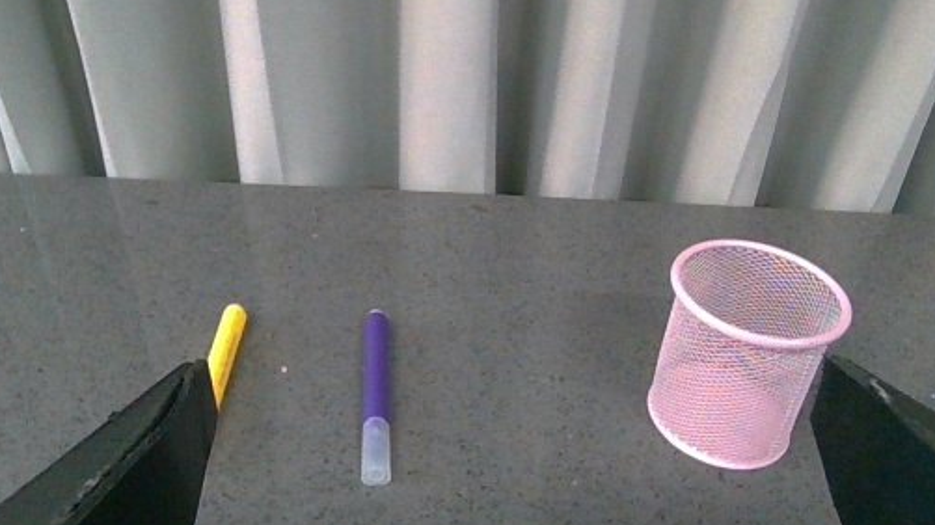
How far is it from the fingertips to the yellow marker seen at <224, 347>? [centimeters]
39.0 centimeters from the fingertips.
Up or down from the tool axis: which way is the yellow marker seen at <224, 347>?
Shift down.
